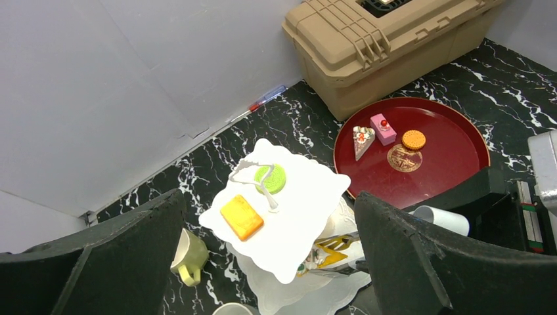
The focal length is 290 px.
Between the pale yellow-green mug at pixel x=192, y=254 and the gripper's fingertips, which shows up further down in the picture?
the pale yellow-green mug at pixel x=192, y=254
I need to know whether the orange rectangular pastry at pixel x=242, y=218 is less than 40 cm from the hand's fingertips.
yep
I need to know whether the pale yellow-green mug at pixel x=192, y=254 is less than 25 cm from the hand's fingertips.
nope
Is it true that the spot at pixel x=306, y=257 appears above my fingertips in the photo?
nope
